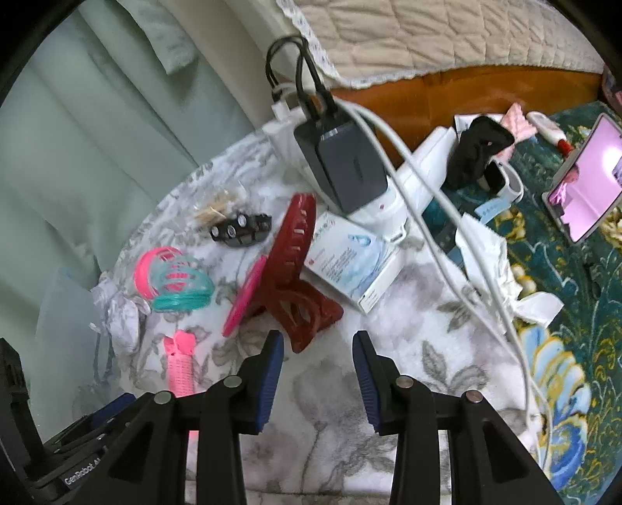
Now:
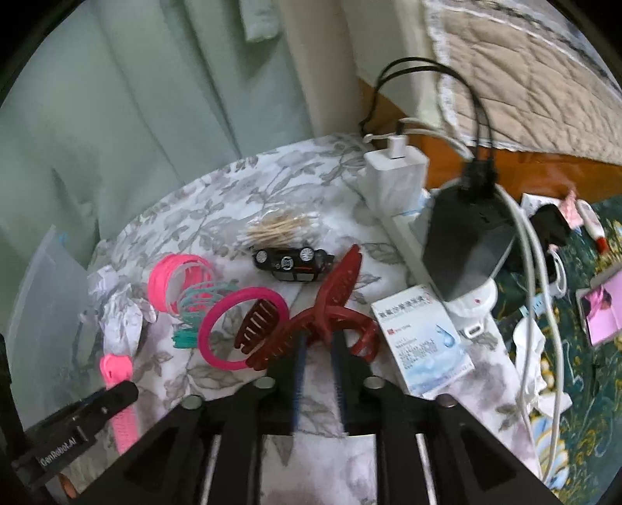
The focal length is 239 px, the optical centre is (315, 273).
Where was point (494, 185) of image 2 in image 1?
[332, 103]
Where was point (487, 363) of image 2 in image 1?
[415, 264]
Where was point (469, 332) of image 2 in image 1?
[391, 240]
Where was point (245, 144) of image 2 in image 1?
[199, 155]
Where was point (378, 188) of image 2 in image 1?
[278, 149]
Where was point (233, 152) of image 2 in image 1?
[192, 165]
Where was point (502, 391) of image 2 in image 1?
[440, 289]
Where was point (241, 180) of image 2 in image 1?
[201, 184]
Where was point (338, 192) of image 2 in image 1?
[272, 167]
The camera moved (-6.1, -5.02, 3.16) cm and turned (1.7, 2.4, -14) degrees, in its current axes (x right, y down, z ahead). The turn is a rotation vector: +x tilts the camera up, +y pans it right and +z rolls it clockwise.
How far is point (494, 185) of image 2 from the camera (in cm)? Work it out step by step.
Same point in image 1: (332, 103)
Lens distortion: too large to triangulate
Depth ≈ 9.0 cm
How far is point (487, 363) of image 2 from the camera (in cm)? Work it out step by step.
Same point in image 1: (415, 264)
Lens distortion: too large to triangulate
Depth ≈ 13.0 cm
